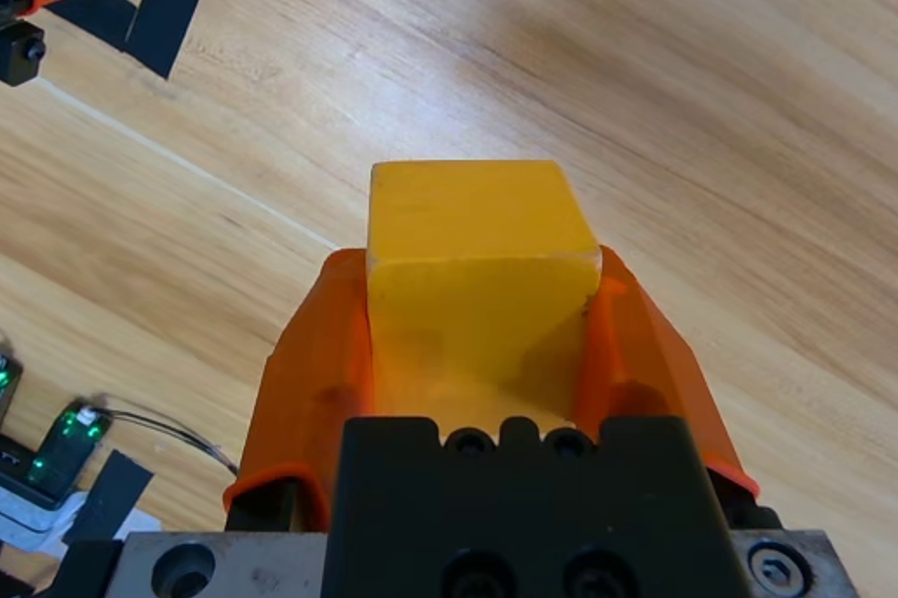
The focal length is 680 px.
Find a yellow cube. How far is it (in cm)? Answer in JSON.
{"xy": [482, 245], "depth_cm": 11.5}
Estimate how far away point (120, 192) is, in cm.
29.1
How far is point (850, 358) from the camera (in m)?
0.281
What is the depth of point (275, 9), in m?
0.251
